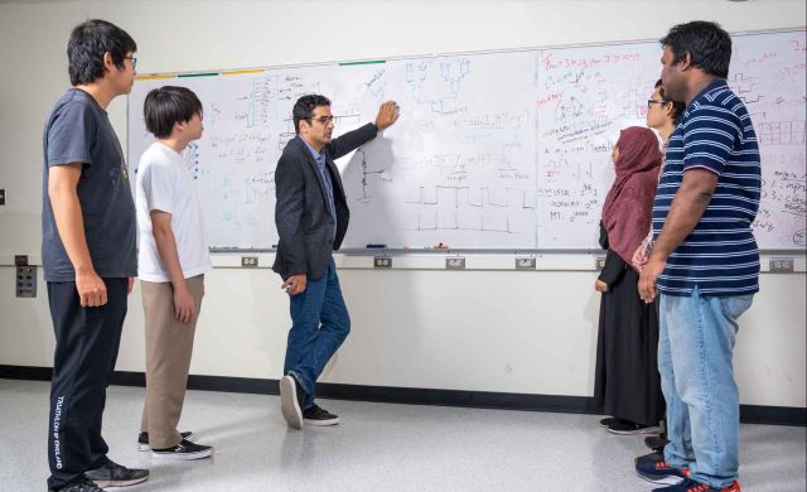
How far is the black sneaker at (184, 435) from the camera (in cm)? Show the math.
Opposite edges: (137, 437), (191, 437)
True size across the view: about 21.9 cm
Apparent size = 191 - 137 = 54 px
Focal length: about 660 px
Distance from the camera = focal length * true size / apparent size = 660 * 21.9 / 54 = 267.7 cm
